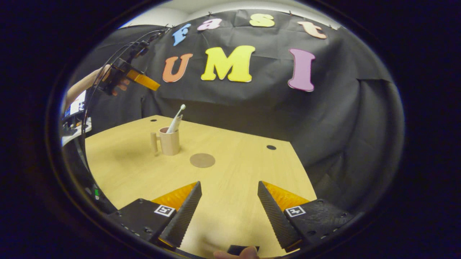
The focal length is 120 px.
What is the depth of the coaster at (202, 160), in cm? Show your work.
Real span ≈ 9.7 cm
Edges: (189, 160), (215, 160)
Span in the image = 215 - 189 = 26 px
Distance from the camera = focal length × real span / span in the image = 120 × 9.7 / 26 = 44.8 cm
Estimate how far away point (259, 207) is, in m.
0.230
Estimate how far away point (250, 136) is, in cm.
69.2
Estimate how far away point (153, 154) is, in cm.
38.8
